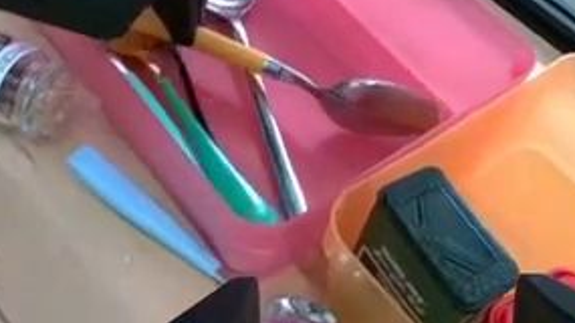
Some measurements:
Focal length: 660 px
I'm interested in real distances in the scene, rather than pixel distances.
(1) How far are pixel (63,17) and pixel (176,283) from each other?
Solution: about 12.7 cm
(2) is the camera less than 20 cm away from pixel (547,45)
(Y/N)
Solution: N
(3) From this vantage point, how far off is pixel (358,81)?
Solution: about 36.5 cm
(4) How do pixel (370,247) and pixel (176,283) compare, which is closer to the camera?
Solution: pixel (370,247)
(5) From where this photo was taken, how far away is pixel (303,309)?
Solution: about 29.3 cm
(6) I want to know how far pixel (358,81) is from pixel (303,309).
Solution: about 13.6 cm
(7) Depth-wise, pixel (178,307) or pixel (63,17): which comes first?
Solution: pixel (63,17)
